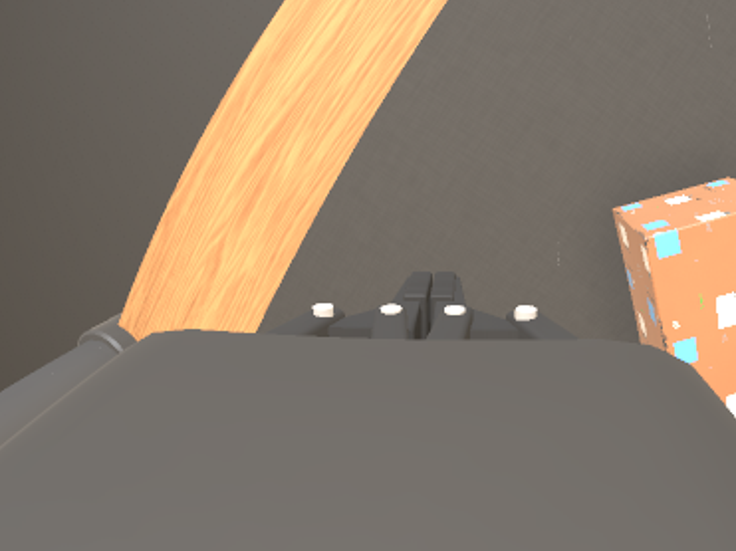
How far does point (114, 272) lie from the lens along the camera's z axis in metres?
1.247

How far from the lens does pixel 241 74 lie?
0.331 m

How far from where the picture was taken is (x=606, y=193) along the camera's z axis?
0.277 metres

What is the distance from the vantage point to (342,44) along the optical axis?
0.304 metres

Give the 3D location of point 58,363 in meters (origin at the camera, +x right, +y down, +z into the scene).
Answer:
(-0.268, 0.077, 0.371)

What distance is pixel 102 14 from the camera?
3.464 ft

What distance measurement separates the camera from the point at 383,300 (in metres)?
0.342

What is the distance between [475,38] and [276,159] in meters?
0.156

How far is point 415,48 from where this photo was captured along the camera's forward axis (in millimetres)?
288

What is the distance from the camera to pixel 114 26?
1053 mm

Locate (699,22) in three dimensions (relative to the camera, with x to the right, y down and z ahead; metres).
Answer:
(0.196, -0.155, 0.228)
